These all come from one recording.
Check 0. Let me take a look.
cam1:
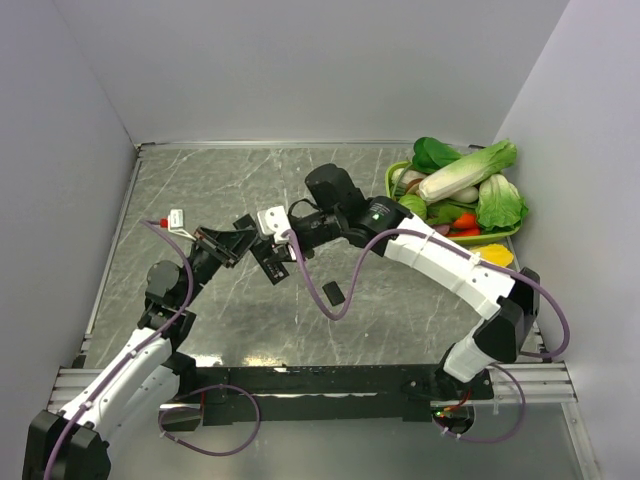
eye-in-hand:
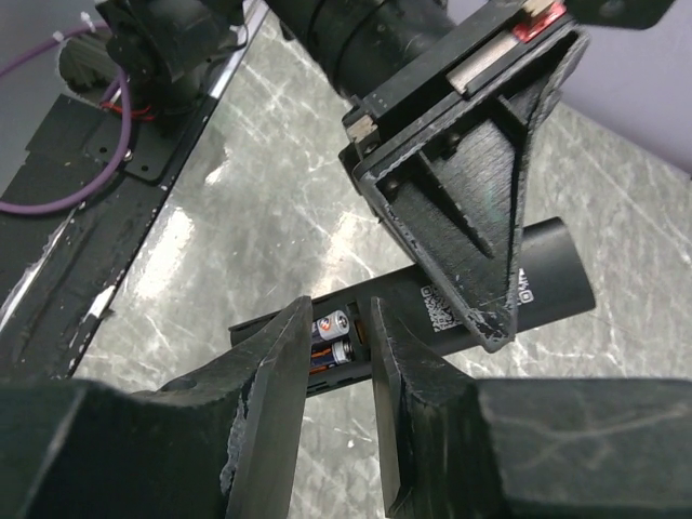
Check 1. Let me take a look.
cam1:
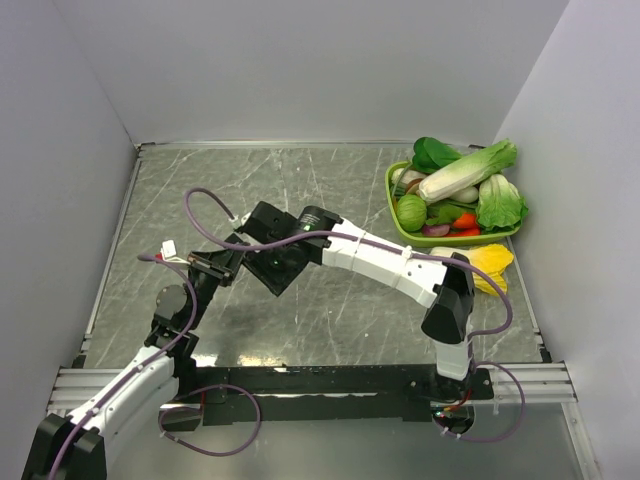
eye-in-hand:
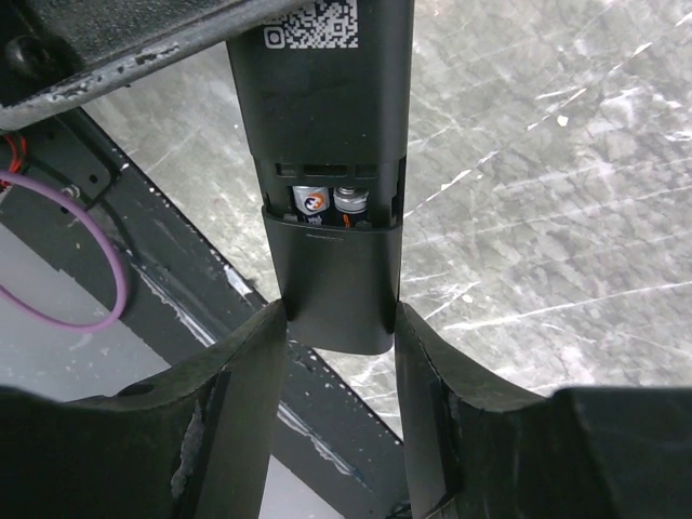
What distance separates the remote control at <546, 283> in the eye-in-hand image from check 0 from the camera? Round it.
16 cm
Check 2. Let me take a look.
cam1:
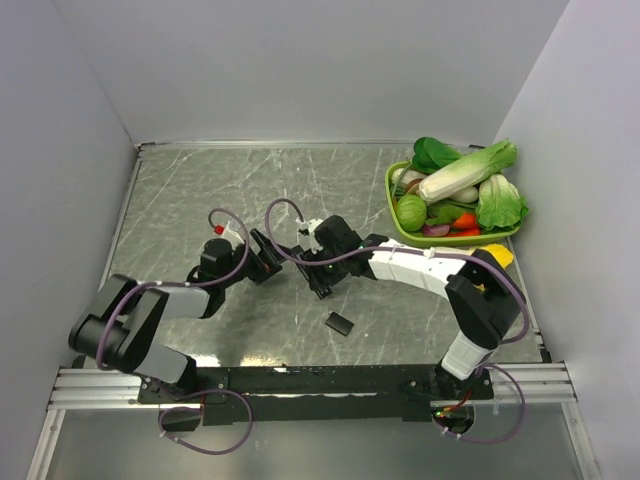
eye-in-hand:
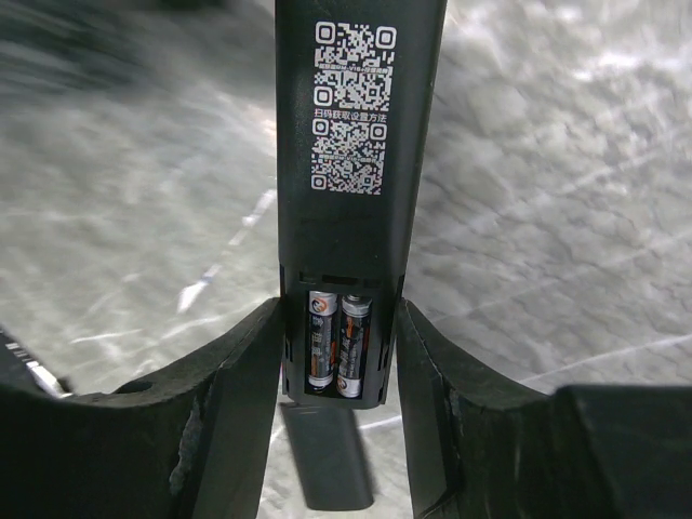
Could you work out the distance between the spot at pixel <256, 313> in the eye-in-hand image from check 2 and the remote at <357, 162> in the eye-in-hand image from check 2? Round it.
5 cm
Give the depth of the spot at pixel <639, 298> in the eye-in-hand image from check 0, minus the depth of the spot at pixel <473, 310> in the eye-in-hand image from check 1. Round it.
23 cm
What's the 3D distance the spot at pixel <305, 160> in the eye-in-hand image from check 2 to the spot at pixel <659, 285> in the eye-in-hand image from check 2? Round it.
15 cm
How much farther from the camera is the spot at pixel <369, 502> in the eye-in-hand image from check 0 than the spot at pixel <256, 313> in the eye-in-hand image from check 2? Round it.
28 cm
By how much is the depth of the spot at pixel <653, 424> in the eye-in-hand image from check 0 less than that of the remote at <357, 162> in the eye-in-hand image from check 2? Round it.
8 cm
